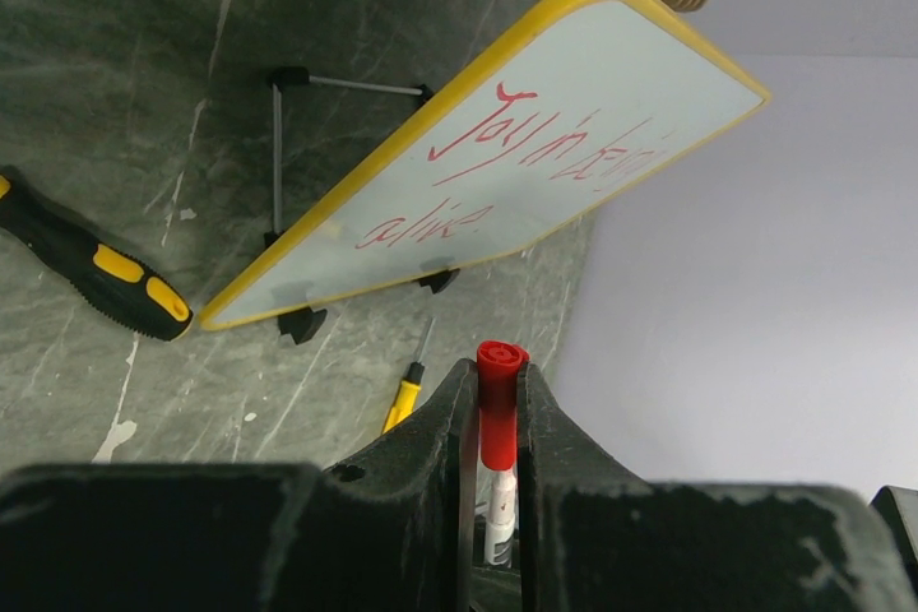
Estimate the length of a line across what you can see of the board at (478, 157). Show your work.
Real span ≈ 27.0 cm
Edge pixels: (202, 322), (693, 30)
Span in the image = √((693 − 202)² + (322 − 30)²) = 571 px
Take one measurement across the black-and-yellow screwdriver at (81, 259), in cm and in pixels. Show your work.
Real span ≈ 2.2 cm
Edge pixels: (68, 279), (96, 238)
Span in the image = √((96 − 68)² + (279 − 238)²) = 50 px
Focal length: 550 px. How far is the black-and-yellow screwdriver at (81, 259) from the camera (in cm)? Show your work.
Depth = focal length × real span / span in the image = 550 × 2.2 / 50 = 24.2 cm
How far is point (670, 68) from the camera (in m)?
0.248
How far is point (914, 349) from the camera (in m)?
0.683
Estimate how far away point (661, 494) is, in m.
0.033
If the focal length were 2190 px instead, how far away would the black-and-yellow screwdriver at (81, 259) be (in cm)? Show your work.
Depth = focal length × real span / span in the image = 2190 × 2.2 / 50 = 96.4 cm
